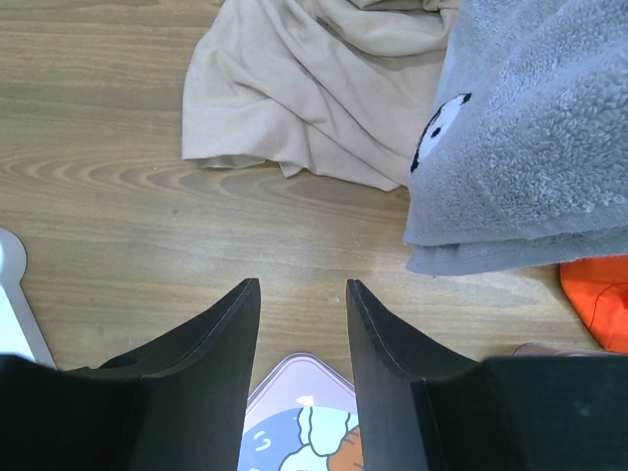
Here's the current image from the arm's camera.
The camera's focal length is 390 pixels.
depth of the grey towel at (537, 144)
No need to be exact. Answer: Around 9cm.
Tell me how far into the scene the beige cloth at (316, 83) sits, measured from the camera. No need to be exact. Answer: It's 33cm away.
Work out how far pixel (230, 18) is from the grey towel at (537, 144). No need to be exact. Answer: Around 33cm, point to point.
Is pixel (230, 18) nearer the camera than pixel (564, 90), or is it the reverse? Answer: Pixel (564, 90), I think.
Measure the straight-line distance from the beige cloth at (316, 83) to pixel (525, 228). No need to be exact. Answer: Close to 25cm.
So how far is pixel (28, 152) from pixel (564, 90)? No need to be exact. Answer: Best guess: 40cm.
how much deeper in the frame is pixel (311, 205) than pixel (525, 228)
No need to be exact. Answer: Around 22cm, I think.
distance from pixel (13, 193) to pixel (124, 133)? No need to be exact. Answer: 11cm
